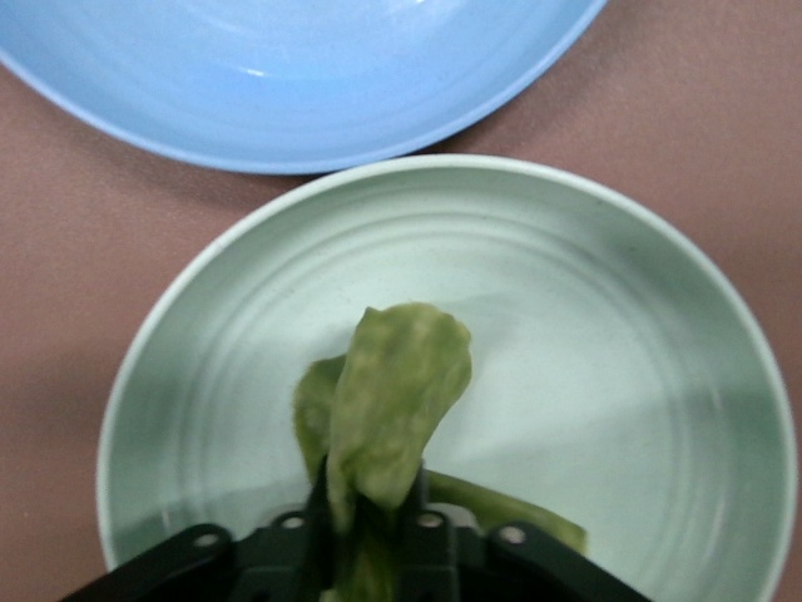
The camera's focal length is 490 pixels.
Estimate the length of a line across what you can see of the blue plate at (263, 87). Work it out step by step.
Actual span ~ 12.0 cm
Edge pixels: (33, 86), (525, 86)
Span in the image = 525 - 33 = 492 px
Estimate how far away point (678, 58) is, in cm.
14.1
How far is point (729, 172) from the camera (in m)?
0.15
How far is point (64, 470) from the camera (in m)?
0.17
